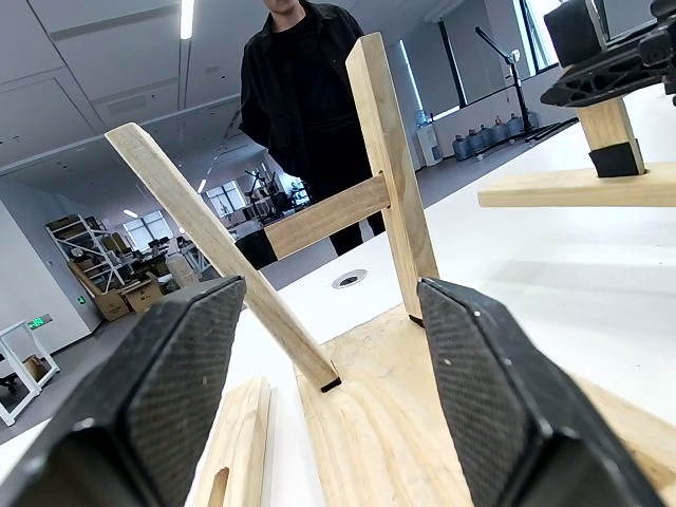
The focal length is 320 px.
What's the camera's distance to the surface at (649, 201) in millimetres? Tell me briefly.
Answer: 210 mm, roughly.
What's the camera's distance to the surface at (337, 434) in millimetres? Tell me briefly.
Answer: 179 mm, roughly.
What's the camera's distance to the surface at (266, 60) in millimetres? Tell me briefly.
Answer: 1210 mm, roughly.
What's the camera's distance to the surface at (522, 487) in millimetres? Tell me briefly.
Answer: 52 mm, roughly.
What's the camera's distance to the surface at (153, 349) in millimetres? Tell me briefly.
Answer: 60 mm, roughly.
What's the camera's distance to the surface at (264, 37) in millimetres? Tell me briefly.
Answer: 1208 mm, roughly.
